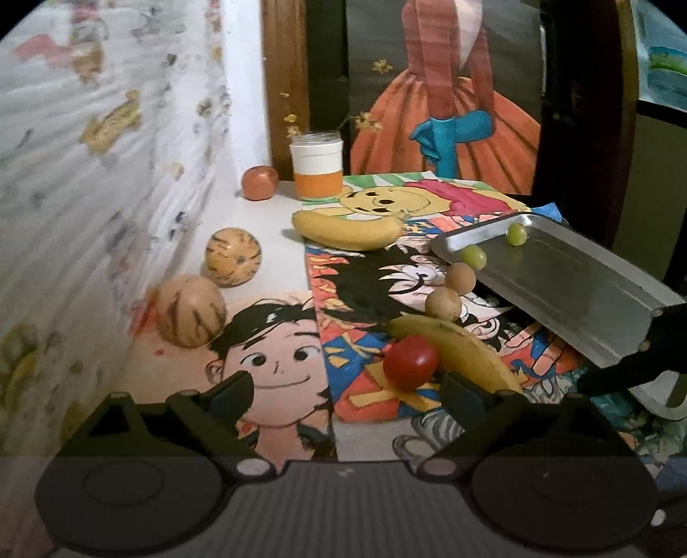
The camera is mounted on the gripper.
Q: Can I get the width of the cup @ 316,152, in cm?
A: About 7.8 cm across.
